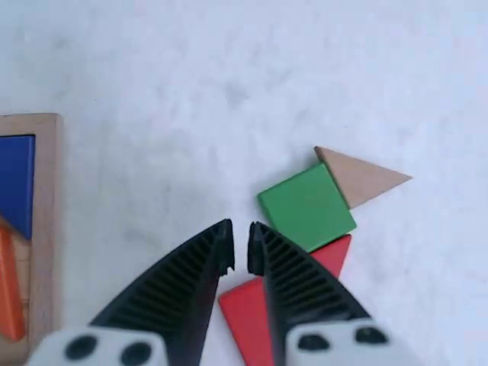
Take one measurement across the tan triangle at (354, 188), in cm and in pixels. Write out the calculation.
True size ≈ 2.4 cm
Edges: (348, 207), (363, 160)
Apparent size = √((363 − 348)² + (207 − 160)²) = 49 px
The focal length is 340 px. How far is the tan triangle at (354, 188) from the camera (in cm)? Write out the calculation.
Distance = focal length × true size / apparent size = 340 × 2.4 / 49 = 16.7 cm
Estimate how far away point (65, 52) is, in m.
0.17
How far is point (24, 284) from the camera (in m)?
0.15
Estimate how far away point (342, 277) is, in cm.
16.2
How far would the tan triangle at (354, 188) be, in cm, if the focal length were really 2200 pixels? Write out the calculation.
Distance = focal length × true size / apparent size = 2200 × 2.4 / 49 = 107.8 cm
